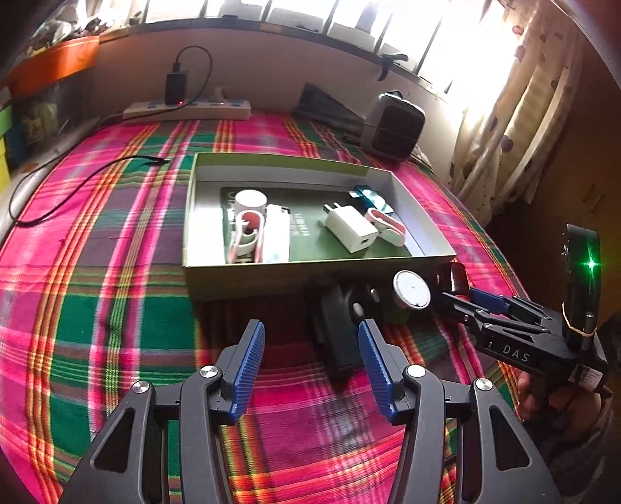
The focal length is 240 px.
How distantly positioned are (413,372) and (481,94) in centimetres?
76.7

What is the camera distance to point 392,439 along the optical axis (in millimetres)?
118

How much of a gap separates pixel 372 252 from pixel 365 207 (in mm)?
74

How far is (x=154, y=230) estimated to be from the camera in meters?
0.169

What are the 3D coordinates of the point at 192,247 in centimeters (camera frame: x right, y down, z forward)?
(-9.0, -1.3, 16.8)

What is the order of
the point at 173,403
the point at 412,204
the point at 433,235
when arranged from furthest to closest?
the point at 412,204, the point at 433,235, the point at 173,403

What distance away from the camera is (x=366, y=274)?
0.572 ft

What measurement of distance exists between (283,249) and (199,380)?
0.123 m

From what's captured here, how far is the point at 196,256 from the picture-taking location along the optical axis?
16.4 cm

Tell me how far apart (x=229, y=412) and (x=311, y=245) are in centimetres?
15.9

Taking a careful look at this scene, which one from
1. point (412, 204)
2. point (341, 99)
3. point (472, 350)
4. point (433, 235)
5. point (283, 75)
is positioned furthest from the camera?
point (341, 99)

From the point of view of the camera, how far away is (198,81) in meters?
0.363

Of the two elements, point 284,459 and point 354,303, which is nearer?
point 284,459

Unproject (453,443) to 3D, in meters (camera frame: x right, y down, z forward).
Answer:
(0.110, 0.137, 0.118)

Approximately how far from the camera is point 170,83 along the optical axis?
0.288 metres

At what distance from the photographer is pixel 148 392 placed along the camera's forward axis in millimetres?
59

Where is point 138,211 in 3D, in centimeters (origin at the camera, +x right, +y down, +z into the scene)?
(-16.0, -4.9, 17.8)

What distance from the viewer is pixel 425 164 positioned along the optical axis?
0.512 m

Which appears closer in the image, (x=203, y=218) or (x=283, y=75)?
(x=203, y=218)

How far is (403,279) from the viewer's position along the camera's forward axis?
0.169 metres

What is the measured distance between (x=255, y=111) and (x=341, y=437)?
564 mm

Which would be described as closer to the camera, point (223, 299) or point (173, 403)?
point (173, 403)

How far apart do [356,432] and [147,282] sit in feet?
0.558
